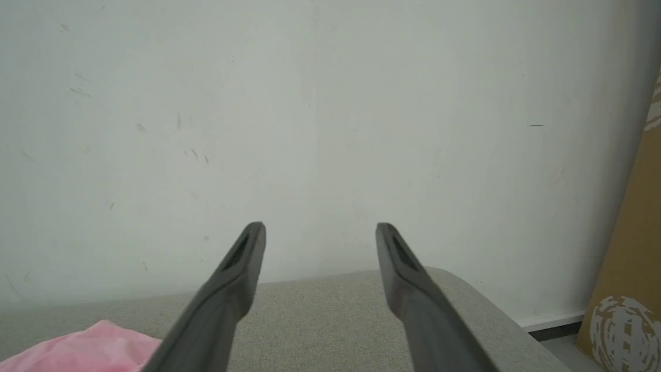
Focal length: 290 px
Prompt: The point at (358, 328) closer than the point at (346, 159)? Answer yes or no.
Response: yes

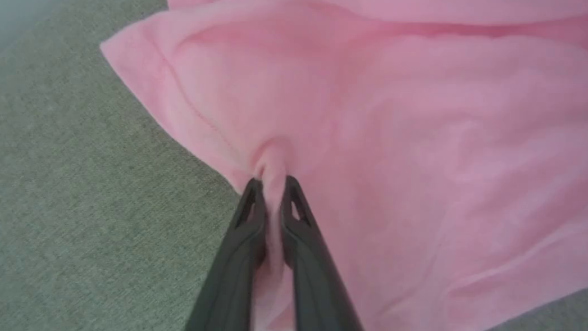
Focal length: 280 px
Prompt: The point at (249, 241) closer than the point at (327, 99)? Answer yes or no.
Response: yes

